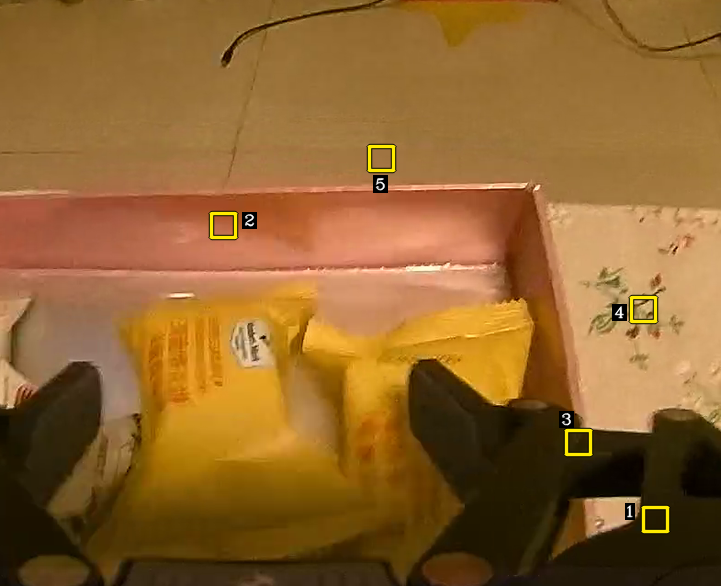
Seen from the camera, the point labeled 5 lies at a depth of 745mm.
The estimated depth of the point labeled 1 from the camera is 67mm.
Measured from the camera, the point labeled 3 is 89mm away.
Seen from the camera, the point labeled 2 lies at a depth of 246mm.
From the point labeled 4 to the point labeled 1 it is 200mm.
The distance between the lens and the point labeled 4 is 250mm.
